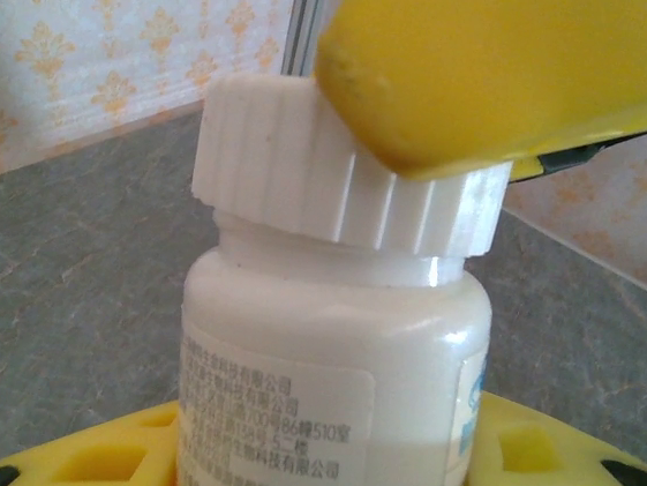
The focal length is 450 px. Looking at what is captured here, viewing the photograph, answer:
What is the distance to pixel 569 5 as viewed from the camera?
39mm

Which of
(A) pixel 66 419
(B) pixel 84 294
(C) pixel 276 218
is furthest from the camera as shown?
(B) pixel 84 294

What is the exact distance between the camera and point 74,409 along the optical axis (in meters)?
0.295

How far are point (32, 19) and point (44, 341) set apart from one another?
298mm

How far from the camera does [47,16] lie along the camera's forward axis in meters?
0.417

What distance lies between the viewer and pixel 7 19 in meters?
0.391

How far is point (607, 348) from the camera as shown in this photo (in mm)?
469

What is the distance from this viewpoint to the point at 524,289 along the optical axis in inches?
19.90

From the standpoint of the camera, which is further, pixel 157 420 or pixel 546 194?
pixel 546 194

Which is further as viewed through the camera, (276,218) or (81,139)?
(81,139)

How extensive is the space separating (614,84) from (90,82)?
1.821 feet

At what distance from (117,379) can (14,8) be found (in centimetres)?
33.8

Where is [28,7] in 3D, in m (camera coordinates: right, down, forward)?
(-0.267, -0.213, 0.399)

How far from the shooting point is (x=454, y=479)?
0.199 ft

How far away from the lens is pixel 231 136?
5.6 centimetres

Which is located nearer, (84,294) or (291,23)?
(84,294)

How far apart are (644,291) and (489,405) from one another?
0.609m

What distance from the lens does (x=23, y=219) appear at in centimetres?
40.0

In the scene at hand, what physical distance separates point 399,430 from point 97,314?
0.352m

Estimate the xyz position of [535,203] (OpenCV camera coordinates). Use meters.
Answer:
(0.316, -0.058, 0.681)

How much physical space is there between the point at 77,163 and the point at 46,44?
0.384 feet

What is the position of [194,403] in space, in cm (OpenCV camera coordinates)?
(-1.8, 2.2, 6.1)

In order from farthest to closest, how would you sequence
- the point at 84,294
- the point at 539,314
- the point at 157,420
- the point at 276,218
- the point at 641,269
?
the point at 641,269 > the point at 539,314 > the point at 84,294 > the point at 157,420 > the point at 276,218
